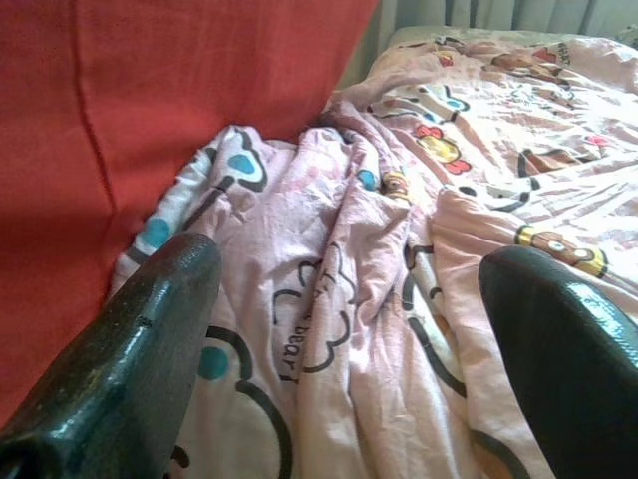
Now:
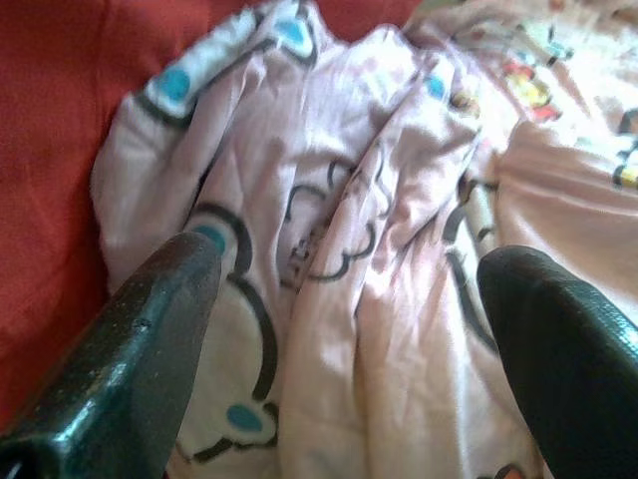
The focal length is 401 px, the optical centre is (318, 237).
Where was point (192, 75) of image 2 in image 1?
[170, 218]
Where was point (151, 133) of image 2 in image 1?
hidden
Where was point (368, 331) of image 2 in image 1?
[362, 404]
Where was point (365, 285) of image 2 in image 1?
[350, 364]
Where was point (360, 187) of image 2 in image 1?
[328, 283]
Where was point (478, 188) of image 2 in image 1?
[420, 252]
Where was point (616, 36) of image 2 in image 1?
[499, 81]
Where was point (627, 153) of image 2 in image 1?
[527, 193]
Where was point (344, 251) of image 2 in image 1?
[327, 340]
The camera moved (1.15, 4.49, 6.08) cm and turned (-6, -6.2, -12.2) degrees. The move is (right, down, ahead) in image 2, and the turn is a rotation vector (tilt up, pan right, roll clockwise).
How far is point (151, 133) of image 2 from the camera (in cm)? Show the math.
Match in image 1: hidden, so can't triangulate
Estimated depth ≈ 27.5 cm
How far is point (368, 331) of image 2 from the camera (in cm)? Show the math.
Match in image 1: (362, 404)
Lens distortion: small
Without the rotation = (362, 404) rotated by (6, 6.2, 12.2) degrees = (372, 368)
Parallax in y = 368 - 331 = 37 px
Pixels from centre = 368 - 237 = 131 px
Depth = (focal length · move down - pixels from centre · move ahead) / parallax = (401 · 4.49 - 131 · 6.08) / 37 = (1800.49 - 796.48) / 37 = 1004.01 / 37 = 27.1 cm
